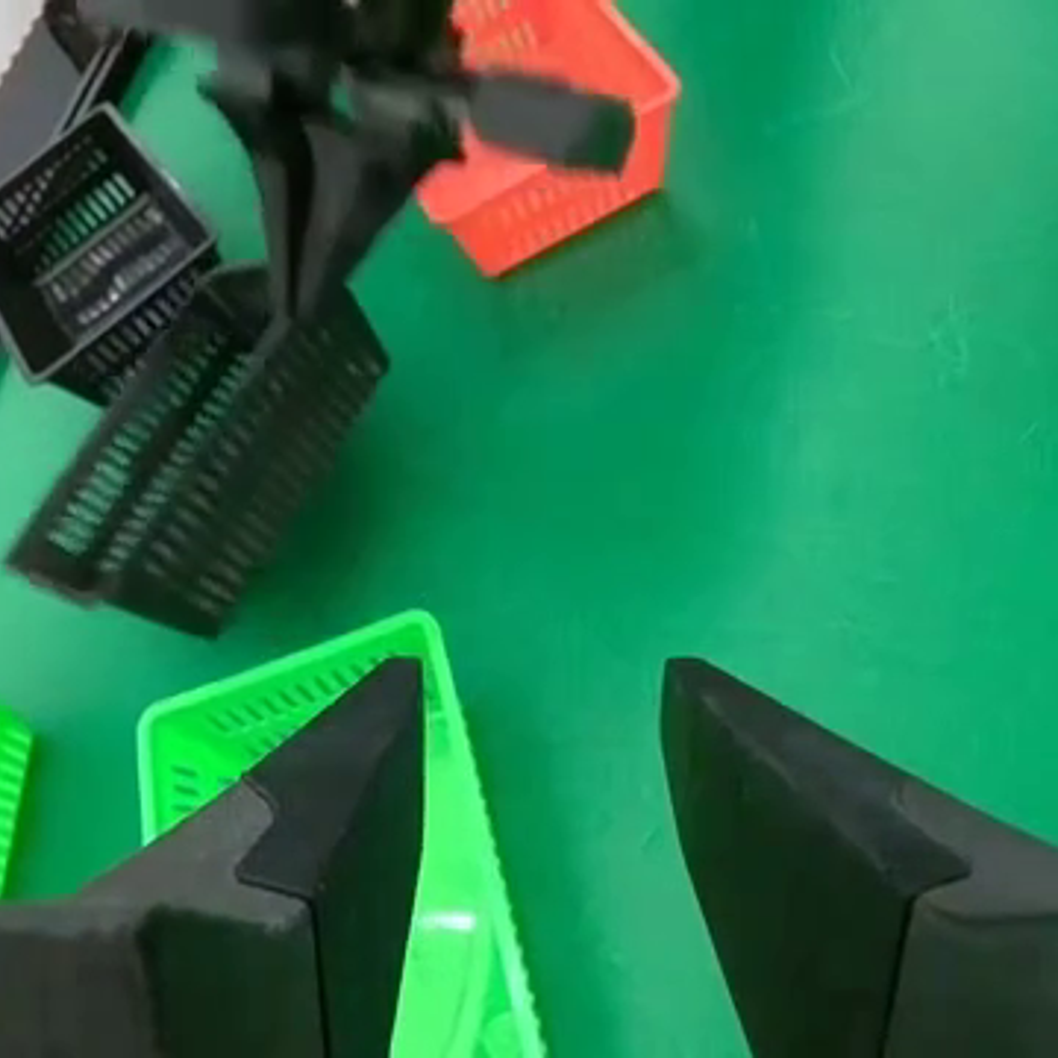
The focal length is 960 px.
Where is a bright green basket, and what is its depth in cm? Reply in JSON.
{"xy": [221, 724], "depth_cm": 35.2}
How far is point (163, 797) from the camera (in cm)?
34.3
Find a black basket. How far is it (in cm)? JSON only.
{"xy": [148, 539], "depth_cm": 34.5}
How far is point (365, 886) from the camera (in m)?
0.070
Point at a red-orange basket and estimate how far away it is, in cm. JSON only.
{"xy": [501, 201], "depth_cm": 40.2}
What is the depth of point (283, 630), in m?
0.407
